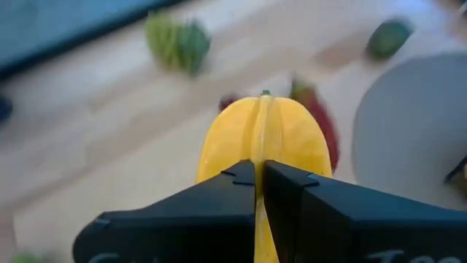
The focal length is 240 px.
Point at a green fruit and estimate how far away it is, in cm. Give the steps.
Pixel: (390, 36)
Endpoints: (377, 28), (398, 49)
Span in the image = sqrt((398 - 377)**2 + (49 - 28)**2) = 30 px
Physical span ~ 4.5 cm
Distance from the camera = focal length * physical span / span in the image = 240 * 4.5 / 30 = 36.0 cm
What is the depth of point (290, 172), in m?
0.080
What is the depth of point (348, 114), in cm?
34.7
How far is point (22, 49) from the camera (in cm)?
38.8
